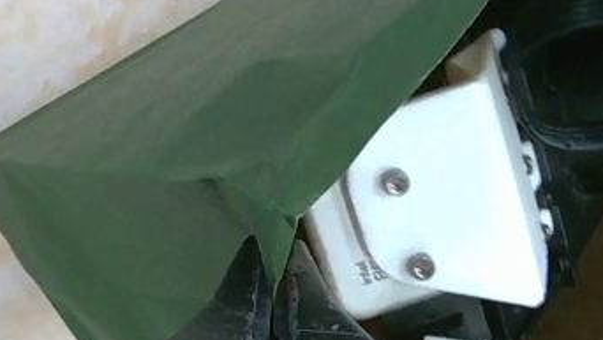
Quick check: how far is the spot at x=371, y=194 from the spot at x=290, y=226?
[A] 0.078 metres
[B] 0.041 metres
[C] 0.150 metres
B
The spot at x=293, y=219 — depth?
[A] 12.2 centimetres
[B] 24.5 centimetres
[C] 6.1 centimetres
A
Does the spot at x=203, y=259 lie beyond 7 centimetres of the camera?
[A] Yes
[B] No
A
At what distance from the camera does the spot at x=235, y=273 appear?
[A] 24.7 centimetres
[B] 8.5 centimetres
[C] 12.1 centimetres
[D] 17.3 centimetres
C
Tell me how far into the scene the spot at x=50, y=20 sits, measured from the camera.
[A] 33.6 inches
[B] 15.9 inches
B
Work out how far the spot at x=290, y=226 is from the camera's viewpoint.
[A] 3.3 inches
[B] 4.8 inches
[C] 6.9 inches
B
